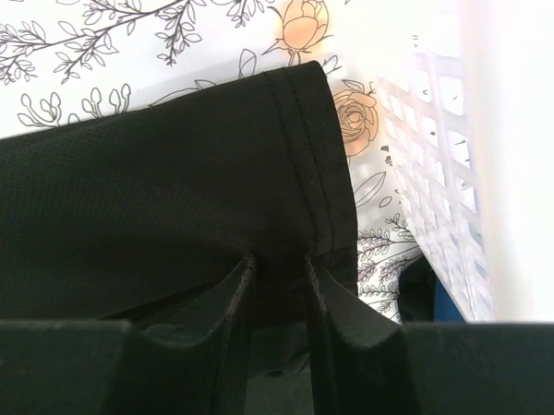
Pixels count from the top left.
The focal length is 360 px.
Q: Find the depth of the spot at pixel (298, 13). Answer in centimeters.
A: Estimated at 12.5 centimeters.
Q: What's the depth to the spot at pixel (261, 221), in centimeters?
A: 14.2 centimeters or so.
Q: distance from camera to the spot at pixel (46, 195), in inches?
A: Somewhere near 4.7 inches.
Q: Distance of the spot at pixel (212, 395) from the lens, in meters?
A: It's 0.063 meters away.
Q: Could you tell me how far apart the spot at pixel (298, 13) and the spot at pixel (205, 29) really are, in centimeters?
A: About 3.2 centimeters apart.
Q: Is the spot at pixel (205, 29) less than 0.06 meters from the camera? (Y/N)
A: N
